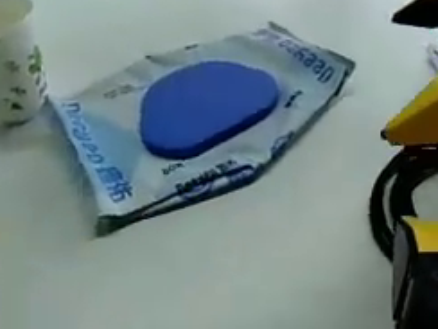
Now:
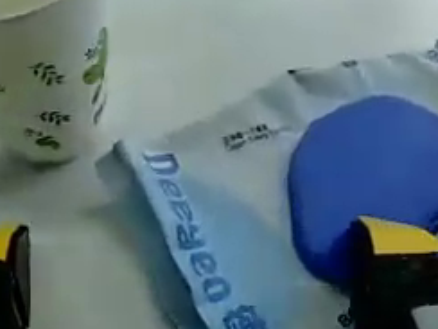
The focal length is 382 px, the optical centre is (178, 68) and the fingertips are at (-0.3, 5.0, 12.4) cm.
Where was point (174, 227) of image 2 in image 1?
[73, 130]
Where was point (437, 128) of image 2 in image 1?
[246, 74]
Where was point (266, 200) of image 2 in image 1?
[128, 120]
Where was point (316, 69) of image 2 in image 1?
[164, 53]
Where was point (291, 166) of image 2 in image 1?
[142, 104]
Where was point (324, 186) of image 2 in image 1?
[161, 112]
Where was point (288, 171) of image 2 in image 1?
[141, 106]
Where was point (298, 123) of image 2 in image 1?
[150, 82]
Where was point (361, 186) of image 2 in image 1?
[186, 110]
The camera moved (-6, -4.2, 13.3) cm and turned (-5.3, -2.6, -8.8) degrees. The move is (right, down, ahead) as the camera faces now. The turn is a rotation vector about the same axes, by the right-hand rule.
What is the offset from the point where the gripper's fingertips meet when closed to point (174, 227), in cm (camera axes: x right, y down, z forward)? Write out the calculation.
In image 1: (73, 130)
Lens distortion: significant, but it mostly cancels in the depth
With the camera's turn undone = (73, 130) rotated by (5.3, 2.6, 8.8) degrees = (87, 79)
Parallax in y = 79 − 227 = -148 px
Pixels from centre = 79 − 68 = 11 px
Depth = (focal length × move down − pixels from centre × move ahead) / parallax = (382 × (-4.2) − 11 × 13.3) / (-148) = (-1604.4 − 146.3) / (-148) = -1750.7 / (-148) = 11.8 cm
Right of the camera ≈ -0.1 cm
Down from the camera ≈ 5.2 cm
From the fingertips = (right, down, depth) − fingertips = (-0.1, 5.2, 11.8) − (-0.3, 5.0, 12.4) = (0.2, 0.2, -0.6) cm
Between the fingers? yes
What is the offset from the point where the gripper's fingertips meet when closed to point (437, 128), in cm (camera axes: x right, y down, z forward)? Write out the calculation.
In image 1: (246, 74)
Lens distortion: too large to triangulate
Depth by eye ≈ 15.5 cm
Right of the camera ≈ 12.8 cm
Down from the camera ≈ 3.0 cm
From the fingertips = (right, down, depth) − fingertips = (12.8, 3.0, 15.5) − (-0.3, 5.0, 12.4) = (13.1, -2.0, 3.1) cm
Between the fingers? no
